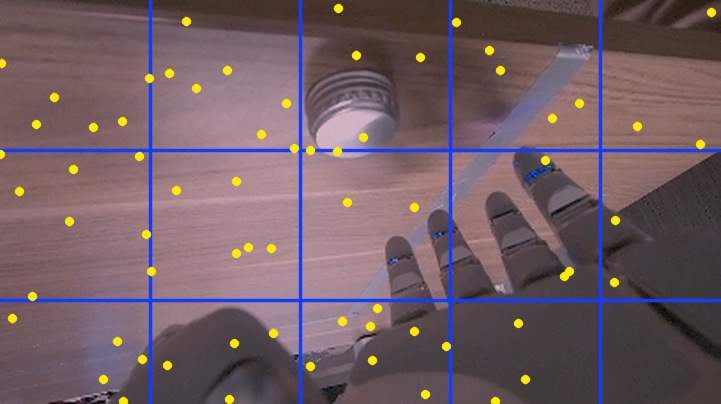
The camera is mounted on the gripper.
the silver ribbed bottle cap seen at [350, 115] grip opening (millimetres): 36
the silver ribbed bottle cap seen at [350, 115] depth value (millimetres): 152
